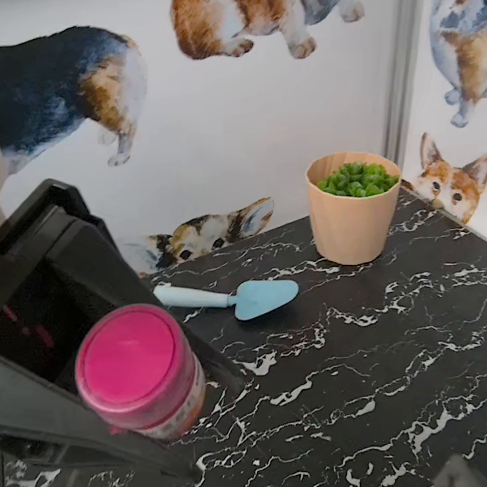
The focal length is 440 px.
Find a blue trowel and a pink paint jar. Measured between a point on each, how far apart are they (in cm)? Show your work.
Blue trowel: at (242, 300), depth ≈ 60.8 cm
Pink paint jar: at (140, 371), depth ≈ 12.0 cm
Gap in the image plane ≈ 4.4 cm
Depth gap = 60.8 - 12.0 = 48.8 cm
Distance = sqrt(gap in the image plane^2 + depth gap^2) = sqrt(4.4^2 + 48.8^2) = 49.0 cm
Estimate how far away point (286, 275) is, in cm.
65.6
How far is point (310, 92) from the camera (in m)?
0.718
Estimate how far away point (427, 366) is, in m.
0.517
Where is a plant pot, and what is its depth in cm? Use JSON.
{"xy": [353, 222], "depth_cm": 60.1}
